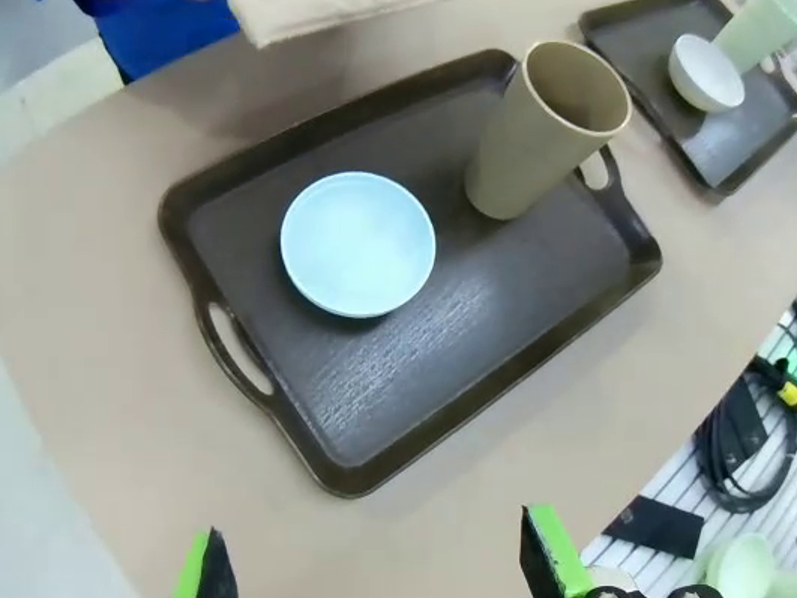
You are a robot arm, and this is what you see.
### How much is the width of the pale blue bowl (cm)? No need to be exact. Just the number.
12

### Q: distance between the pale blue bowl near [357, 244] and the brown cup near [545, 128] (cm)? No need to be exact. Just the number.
17

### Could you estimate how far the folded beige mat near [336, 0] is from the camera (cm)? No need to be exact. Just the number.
33

